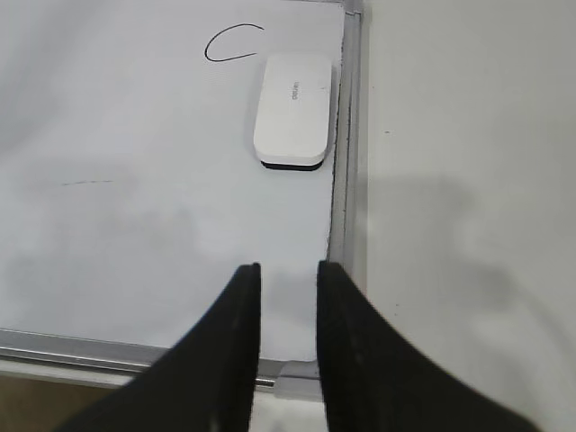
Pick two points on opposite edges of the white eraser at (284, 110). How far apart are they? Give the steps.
Physical size ≈ 6.3 cm
Endpoints: (258, 109), (329, 113)
Apparent size = √((329 − 258)² + (113 − 109)²) = 71 px
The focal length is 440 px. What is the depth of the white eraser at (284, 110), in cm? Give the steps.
Distance from the camera = focal length × physical size ÷ apparent size = 440 × 6.3 ÷ 71 = 39.0 cm
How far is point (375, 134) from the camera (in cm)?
41.0
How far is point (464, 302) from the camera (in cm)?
31.8
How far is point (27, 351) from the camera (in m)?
0.292
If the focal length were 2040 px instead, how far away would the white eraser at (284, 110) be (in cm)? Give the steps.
Distance from the camera = focal length × physical size ÷ apparent size = 2040 × 6.3 ÷ 71 = 181.0 cm
